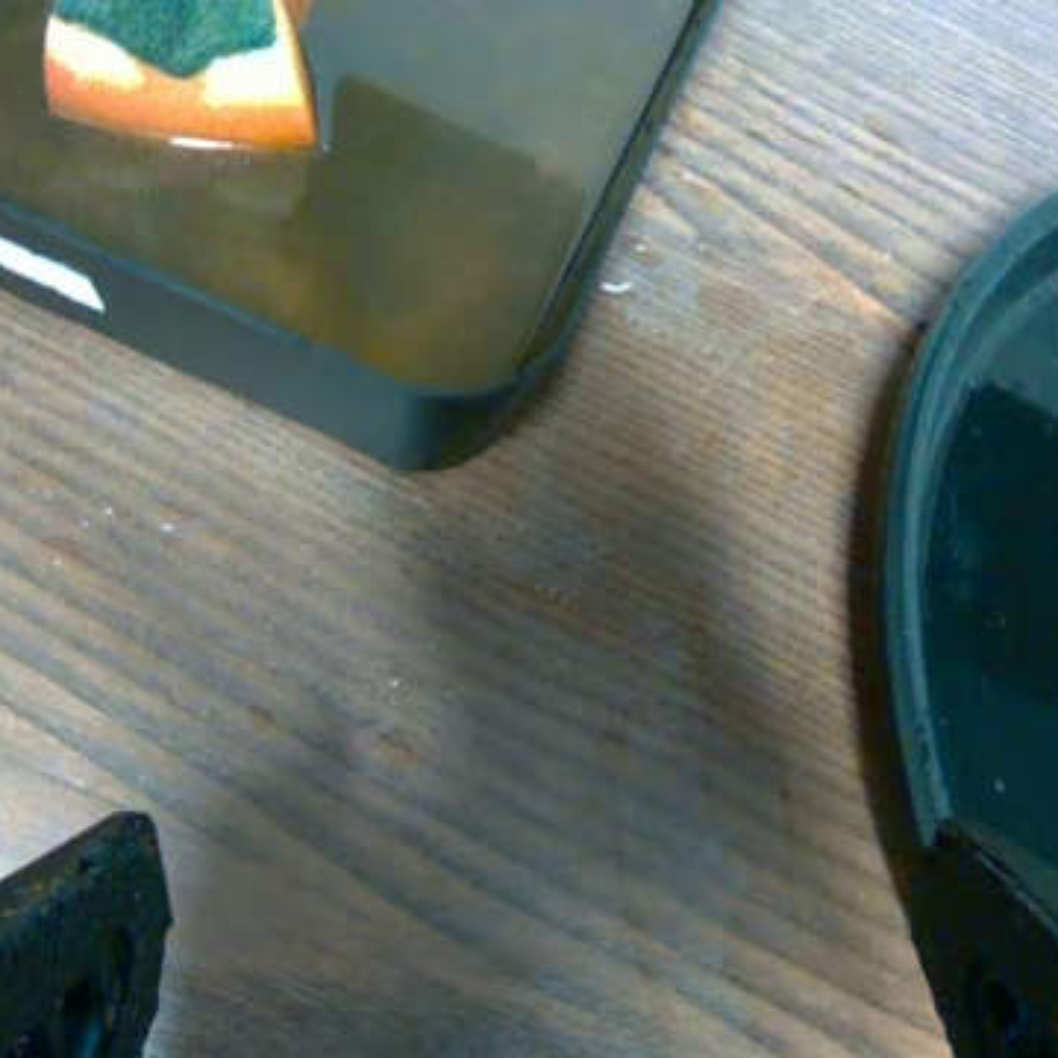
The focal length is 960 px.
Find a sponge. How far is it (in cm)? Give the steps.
Position in the image: (177, 72)
Endpoints: (45, 74), (307, 74)
Span in pixels = 307 − 45 = 262 px
Actual span ≈ 5.5 cm
Distance from the camera = focal length × actual span / span in pixels = 960 × 5.5 / 262 = 20.2 cm
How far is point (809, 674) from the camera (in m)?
0.204
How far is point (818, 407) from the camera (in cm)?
23.4
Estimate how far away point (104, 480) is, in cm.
18.8
